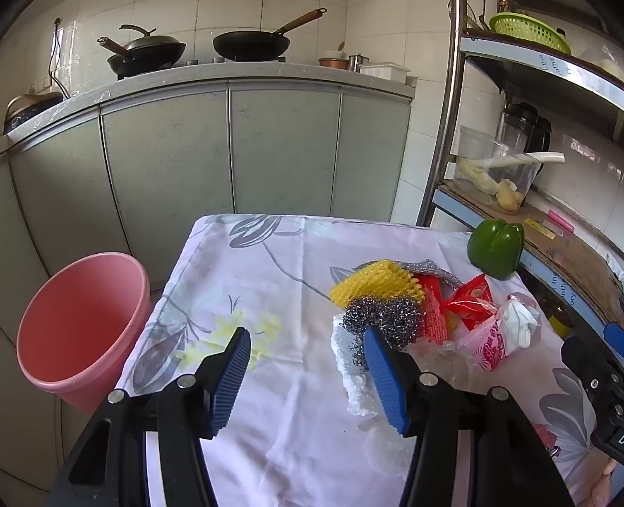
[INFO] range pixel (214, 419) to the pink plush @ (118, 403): not in frame
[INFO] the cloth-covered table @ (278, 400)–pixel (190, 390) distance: 0.128 m
